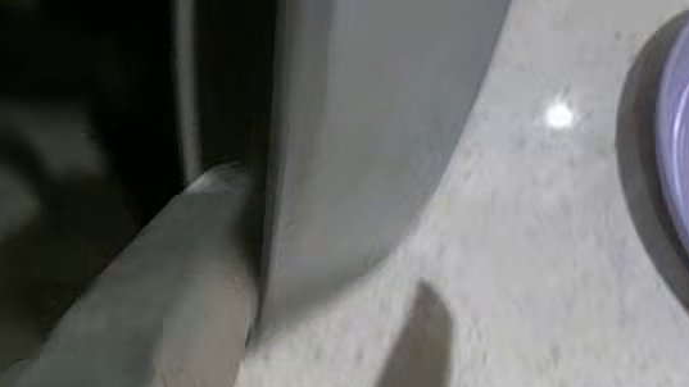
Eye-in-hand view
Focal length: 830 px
Pick the nearer of pixel (588, 287) and pixel (638, 78). pixel (588, 287)
I want to know how far pixel (663, 150) is from the camera. Report lengths in cm. Round it. Just the number. 28
In three-dimensional space, how far apart are pixel (439, 255) and pixel (86, 144), in cm? Round it. Just the number. 11
How far from the camera would you say pixel (86, 144) is, in cm? Round it. Just the number. 27
Estimate how far from the lens pixel (625, 137) is. Report lengths in cm. Round it. Just the number. 30
So how far is pixel (130, 204) from pixel (638, 78), in cm? Round it. Just the number. 19
Quick one: depth of pixel (439, 255), in cm? Round it. Just the number. 27
